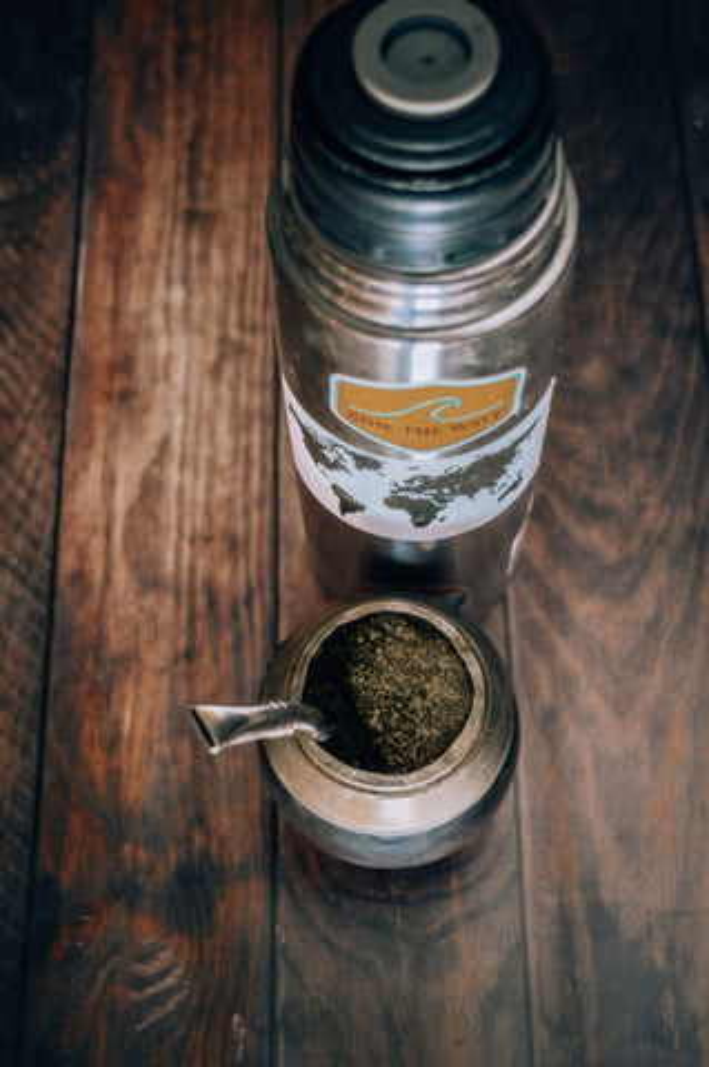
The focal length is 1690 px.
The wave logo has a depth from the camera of 55 cm.
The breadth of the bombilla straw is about 1 cm.
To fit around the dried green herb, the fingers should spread 6 cm.
